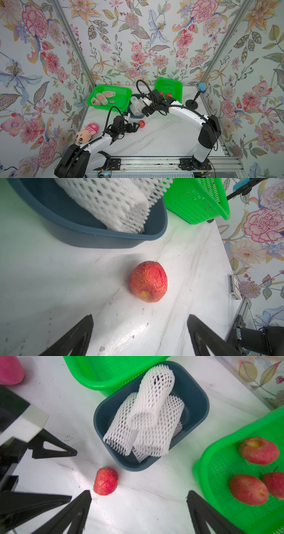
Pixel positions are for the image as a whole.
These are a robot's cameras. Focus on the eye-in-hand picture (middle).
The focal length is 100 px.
Range to the bare red apple @ <148, 282>, in cm? Reply in plain English. -> In camera coordinates, the bare red apple @ <148, 282> has a depth of 11.8 centimetres.
up or down in the picture so the gripper points at the bare red apple @ <148, 282>
Reply in plain English. -> For the fingers to point right at the bare red apple @ <148, 282>, the wrist-cam view says move up.
How far do I need to slide sideways to line up with the bare red apple @ <148, 282>, in cm? Reply in plain English. -> The sideways correction needed to align the end effector with the bare red apple @ <148, 282> is 0.9 centimetres to the right.
